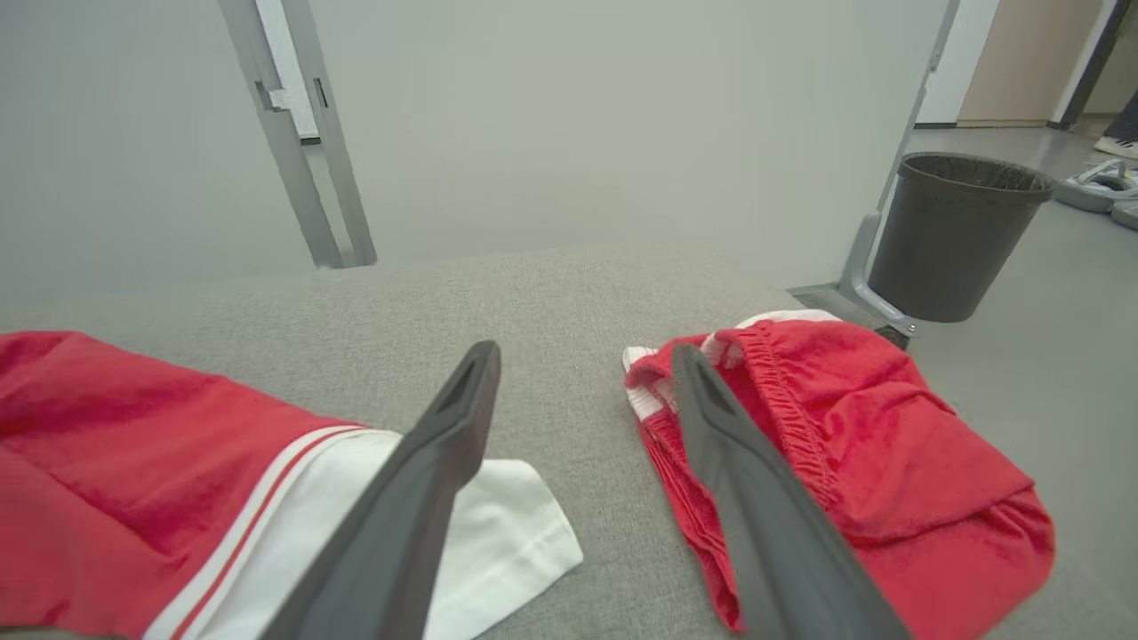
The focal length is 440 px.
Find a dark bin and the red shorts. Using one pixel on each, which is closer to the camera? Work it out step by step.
Dark bin: at (965, 236), depth ≈ 85.8 cm
Red shorts: at (854, 444), depth ≈ 18.6 cm
Depths: 18.6 < 85.8
Closer to the camera: red shorts
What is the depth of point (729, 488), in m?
0.07
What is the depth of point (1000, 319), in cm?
103.3
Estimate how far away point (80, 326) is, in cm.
31.5
